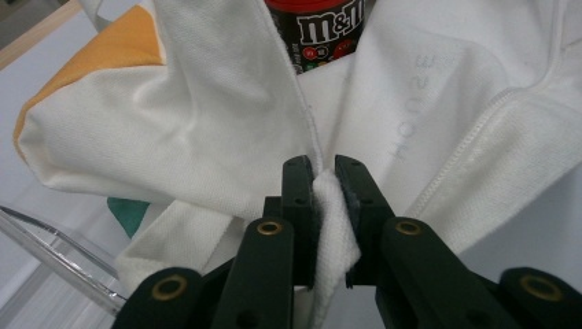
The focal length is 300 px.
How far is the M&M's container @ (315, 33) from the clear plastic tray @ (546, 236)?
about 0.158 m

